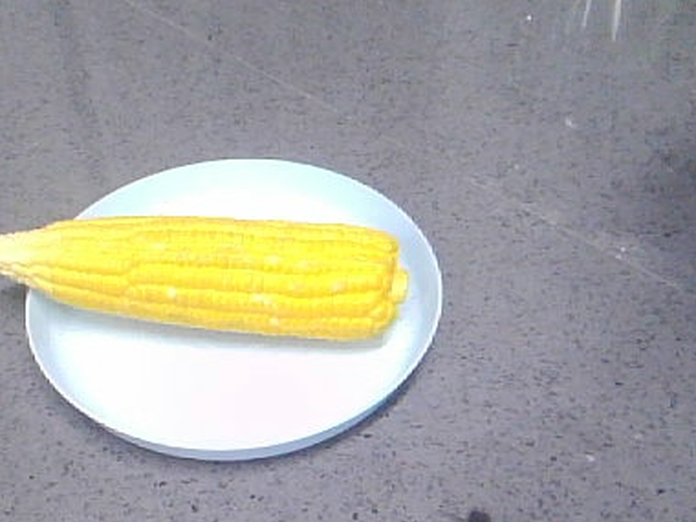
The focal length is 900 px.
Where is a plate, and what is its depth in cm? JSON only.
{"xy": [182, 391], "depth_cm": 38.1}
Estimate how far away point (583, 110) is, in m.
0.499
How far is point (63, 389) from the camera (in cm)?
36.3
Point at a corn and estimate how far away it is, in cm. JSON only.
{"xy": [235, 275], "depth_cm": 36.7}
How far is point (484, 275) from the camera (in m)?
0.421
